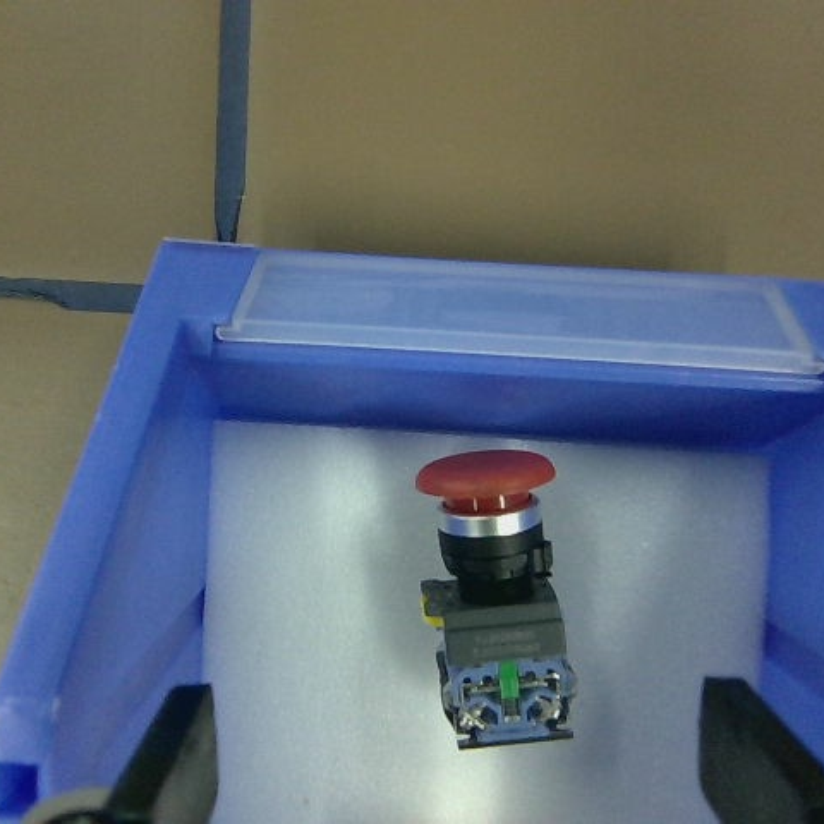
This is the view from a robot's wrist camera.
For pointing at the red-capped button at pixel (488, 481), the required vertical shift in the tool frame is up.
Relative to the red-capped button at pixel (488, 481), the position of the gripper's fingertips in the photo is lower.
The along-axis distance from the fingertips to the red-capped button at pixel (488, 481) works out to 5.9 cm.
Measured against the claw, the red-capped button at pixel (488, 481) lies right.
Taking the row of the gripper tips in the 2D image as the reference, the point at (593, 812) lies below it.
